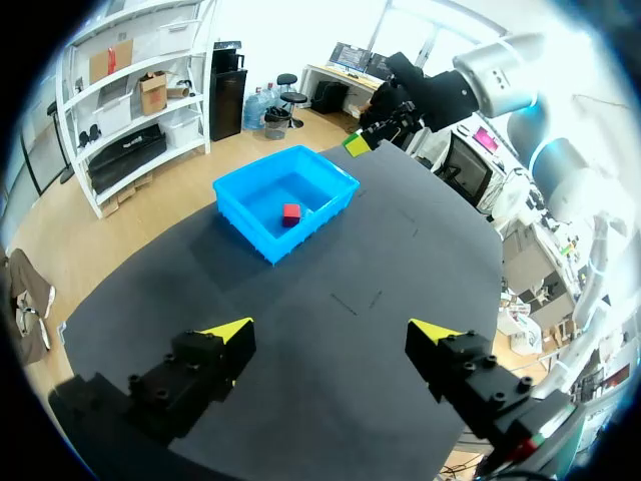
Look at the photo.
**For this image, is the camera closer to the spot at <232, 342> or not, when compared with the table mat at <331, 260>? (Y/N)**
Y

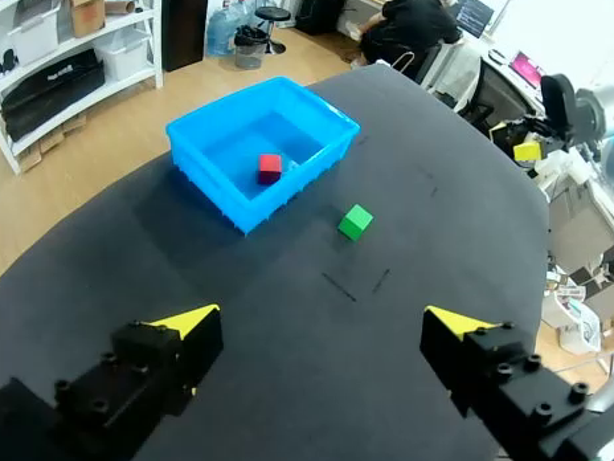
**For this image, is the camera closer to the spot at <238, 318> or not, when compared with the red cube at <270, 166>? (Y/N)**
Y

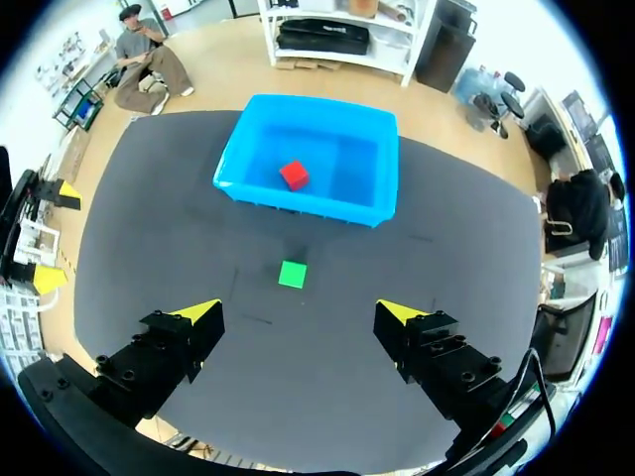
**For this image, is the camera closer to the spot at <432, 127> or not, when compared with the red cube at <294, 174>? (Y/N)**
N

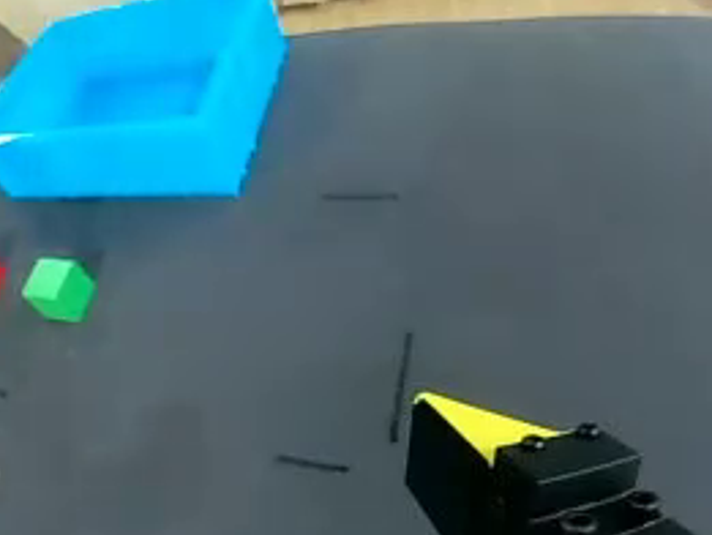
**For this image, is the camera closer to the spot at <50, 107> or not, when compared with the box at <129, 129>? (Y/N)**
N

